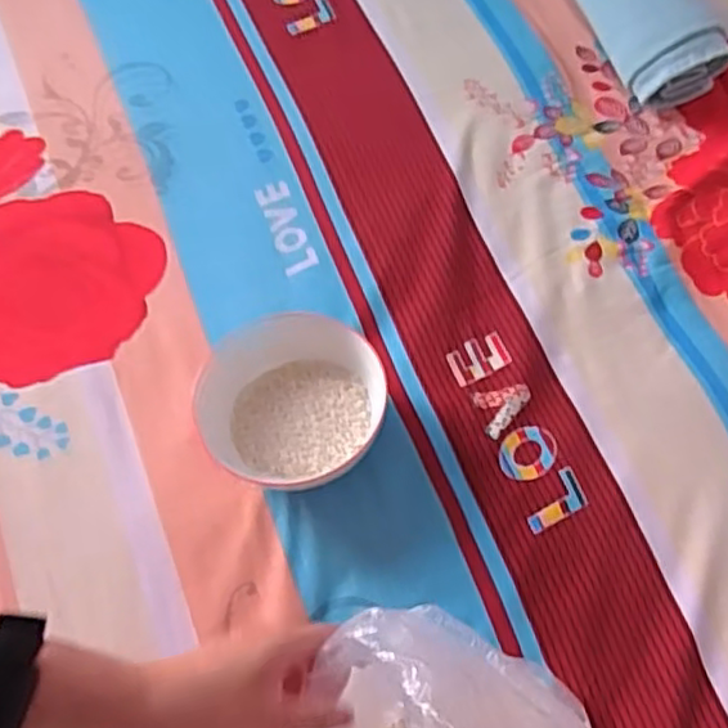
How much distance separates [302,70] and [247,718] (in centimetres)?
66.1

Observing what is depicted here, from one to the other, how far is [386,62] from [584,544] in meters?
0.532

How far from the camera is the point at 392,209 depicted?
0.736 metres

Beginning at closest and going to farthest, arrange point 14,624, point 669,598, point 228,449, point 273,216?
point 14,624
point 669,598
point 228,449
point 273,216

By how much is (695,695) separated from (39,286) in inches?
24.67

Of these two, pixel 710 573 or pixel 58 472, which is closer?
pixel 710 573

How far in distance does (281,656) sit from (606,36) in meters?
0.697

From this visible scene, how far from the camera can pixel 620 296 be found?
678 mm

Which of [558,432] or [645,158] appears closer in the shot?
[558,432]

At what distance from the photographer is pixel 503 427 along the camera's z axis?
0.631 metres

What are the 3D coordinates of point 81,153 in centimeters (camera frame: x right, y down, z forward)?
(-25.8, -19.4, 81.3)

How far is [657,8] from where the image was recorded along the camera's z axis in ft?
2.565

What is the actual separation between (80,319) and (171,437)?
0.143 meters

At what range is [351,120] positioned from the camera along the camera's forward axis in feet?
2.661

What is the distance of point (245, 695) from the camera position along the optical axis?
0.422 m

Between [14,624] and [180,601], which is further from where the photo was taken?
[180,601]

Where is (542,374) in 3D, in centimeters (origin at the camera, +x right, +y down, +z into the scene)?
(15.1, 1.0, 65.3)

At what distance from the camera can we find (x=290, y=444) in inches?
24.59

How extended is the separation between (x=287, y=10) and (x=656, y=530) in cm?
66.5

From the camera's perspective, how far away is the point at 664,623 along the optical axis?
548mm

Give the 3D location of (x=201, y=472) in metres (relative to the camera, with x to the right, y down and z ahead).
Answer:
(-0.124, 0.087, 0.648)

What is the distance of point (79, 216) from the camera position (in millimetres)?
793

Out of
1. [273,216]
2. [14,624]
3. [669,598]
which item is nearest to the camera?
[14,624]
